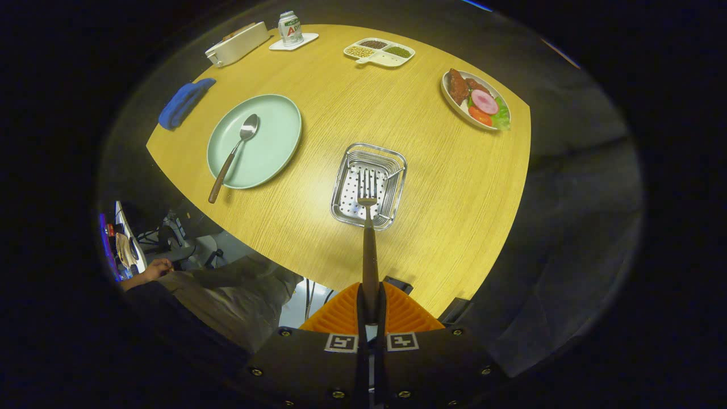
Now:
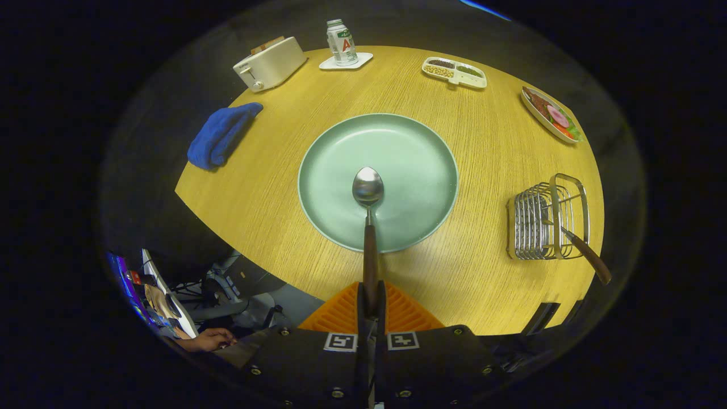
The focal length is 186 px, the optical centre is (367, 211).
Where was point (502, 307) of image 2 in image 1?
[323, 254]
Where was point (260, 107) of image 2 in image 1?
[213, 81]
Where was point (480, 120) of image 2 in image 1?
[364, 96]
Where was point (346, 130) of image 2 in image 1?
[248, 106]
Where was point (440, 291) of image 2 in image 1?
[270, 223]
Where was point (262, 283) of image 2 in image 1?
[203, 223]
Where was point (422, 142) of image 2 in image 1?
[290, 115]
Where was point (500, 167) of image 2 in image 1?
[354, 137]
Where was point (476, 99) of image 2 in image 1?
[379, 77]
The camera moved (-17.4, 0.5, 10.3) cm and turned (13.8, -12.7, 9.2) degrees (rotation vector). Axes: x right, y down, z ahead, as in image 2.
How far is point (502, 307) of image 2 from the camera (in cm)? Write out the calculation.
Same point in image 1: (323, 254)
Lens distortion: too large to triangulate
Depth: about 16.8 cm
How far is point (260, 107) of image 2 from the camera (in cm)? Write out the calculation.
Same point in image 1: (213, 81)
Lens distortion: too large to triangulate
Depth: about 32.6 cm
